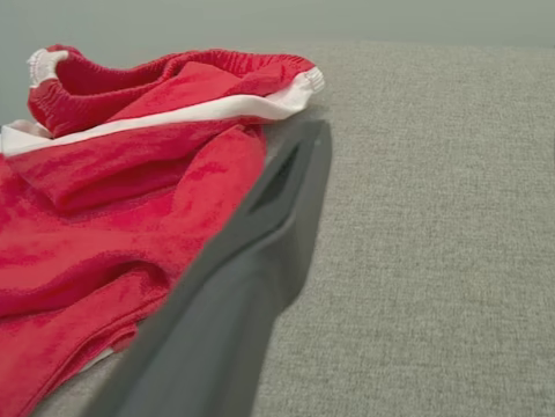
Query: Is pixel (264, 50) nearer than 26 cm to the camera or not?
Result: No.
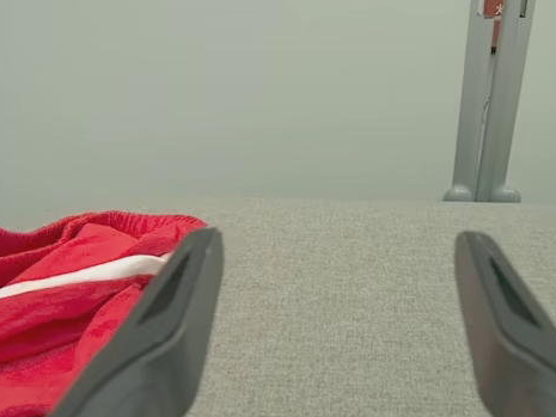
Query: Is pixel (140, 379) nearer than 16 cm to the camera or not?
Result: Yes.
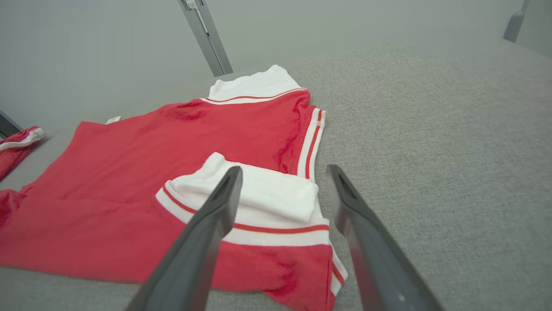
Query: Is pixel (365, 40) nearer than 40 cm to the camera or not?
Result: No.
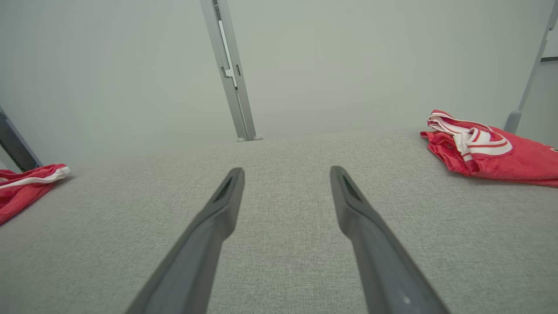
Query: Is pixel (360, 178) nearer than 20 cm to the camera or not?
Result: No.
